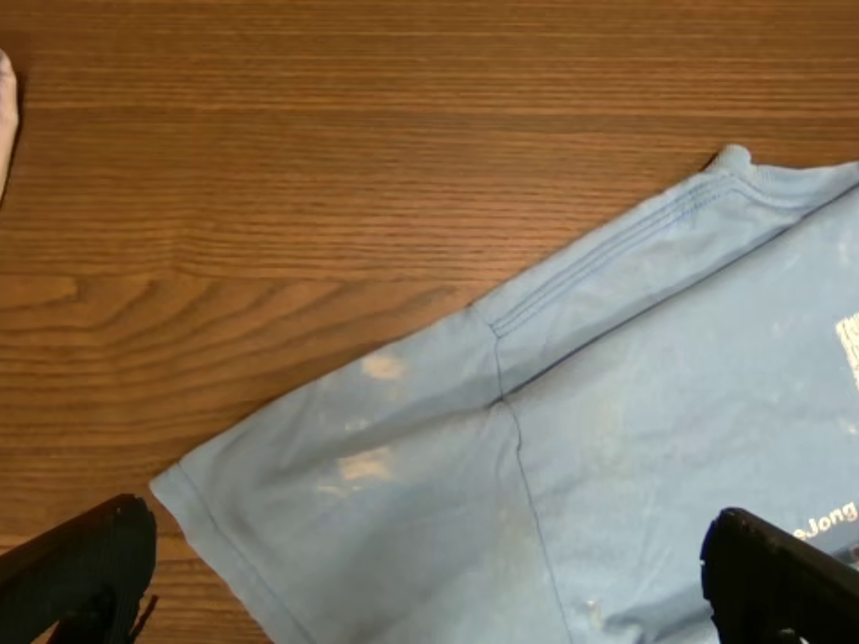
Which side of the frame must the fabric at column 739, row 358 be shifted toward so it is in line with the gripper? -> left
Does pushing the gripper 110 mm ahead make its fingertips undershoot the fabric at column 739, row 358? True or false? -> true
